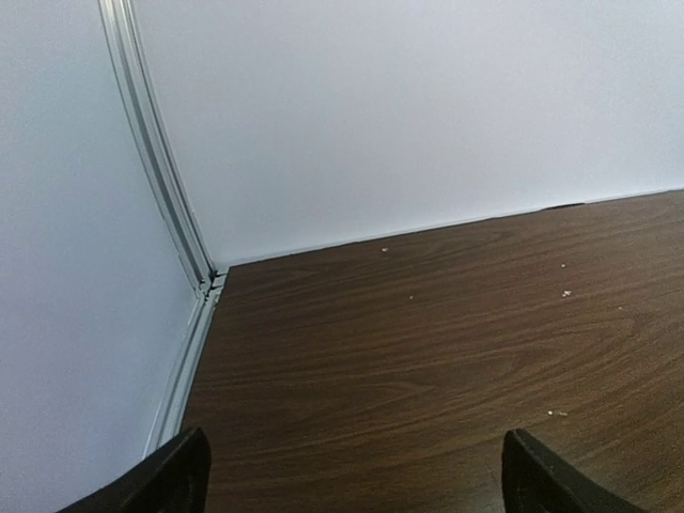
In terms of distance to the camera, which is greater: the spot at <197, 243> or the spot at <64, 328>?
spot at <197, 243>
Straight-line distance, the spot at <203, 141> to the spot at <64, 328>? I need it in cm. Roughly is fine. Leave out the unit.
29
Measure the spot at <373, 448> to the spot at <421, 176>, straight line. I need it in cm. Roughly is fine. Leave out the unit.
34
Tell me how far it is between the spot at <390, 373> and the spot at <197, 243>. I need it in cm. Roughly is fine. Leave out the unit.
33
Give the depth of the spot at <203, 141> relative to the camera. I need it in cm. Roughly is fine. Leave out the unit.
41
